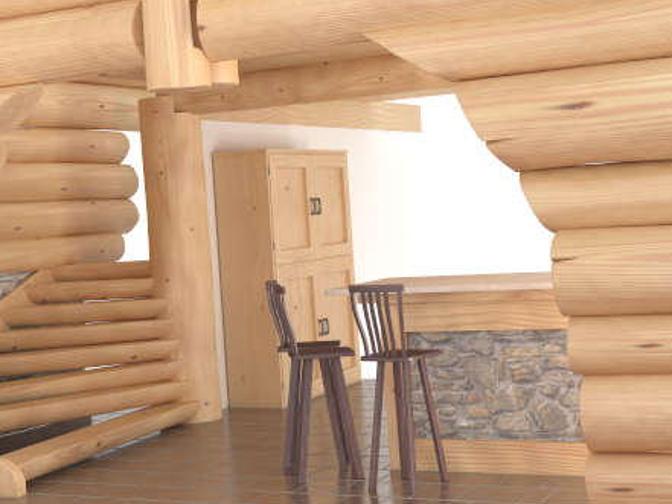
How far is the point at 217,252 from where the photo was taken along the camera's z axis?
41.7 feet

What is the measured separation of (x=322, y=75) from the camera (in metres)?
11.3

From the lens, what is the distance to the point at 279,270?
1253 centimetres

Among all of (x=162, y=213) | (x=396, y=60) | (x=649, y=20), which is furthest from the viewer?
(x=162, y=213)

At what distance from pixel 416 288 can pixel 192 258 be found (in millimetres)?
3419

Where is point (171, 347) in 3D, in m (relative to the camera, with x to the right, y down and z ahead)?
(-1.45, 0.85, 11.87)

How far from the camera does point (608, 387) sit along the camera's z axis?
23.1ft

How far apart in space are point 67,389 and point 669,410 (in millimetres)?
5692

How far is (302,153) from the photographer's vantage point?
517 inches

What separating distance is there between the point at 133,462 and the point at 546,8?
194 inches

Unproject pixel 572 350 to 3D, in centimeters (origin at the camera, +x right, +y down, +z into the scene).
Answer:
(121, 51, 709)

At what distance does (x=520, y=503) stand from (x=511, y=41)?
2.78 metres

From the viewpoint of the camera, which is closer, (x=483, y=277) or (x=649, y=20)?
(x=649, y=20)

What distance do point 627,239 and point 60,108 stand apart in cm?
688

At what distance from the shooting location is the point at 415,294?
361 inches

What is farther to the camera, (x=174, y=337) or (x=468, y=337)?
(x=174, y=337)

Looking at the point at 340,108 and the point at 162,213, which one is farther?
the point at 340,108

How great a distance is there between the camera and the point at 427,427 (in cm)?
929

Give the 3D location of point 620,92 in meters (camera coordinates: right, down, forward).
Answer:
(1.42, -0.80, 6.86)

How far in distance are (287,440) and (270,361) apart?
117 inches

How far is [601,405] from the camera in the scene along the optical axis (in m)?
7.02

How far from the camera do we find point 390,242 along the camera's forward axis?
54.5ft

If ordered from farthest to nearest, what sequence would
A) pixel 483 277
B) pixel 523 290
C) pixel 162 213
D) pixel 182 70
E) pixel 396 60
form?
pixel 162 213
pixel 396 60
pixel 483 277
pixel 523 290
pixel 182 70
